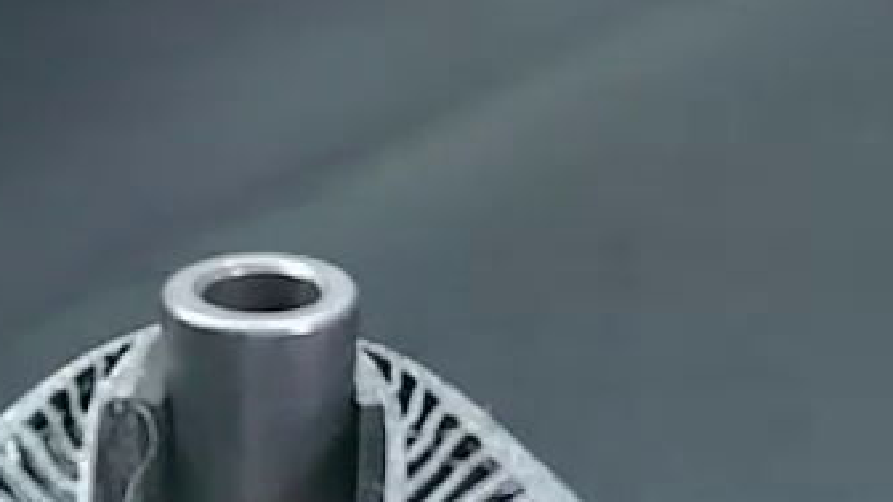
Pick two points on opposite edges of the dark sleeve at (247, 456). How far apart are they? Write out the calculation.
Actual size ≈ 2.0 cm
Opposite edges: (161, 455), (355, 458)
Apparent size = √((355 - 161)² + (458 - 455)²) = 194 px
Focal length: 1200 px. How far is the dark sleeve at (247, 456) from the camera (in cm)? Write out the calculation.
Distance from the camera = focal length · actual size / apparent size = 1200 · 2.0 / 194 = 12.4 cm
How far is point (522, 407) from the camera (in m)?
0.38
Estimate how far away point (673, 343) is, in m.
0.40
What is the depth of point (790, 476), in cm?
38.0
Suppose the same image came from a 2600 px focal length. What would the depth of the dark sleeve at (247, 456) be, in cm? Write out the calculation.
Distance from the camera = focal length · actual size / apparent size = 2600 · 2.0 / 194 = 26.8 cm
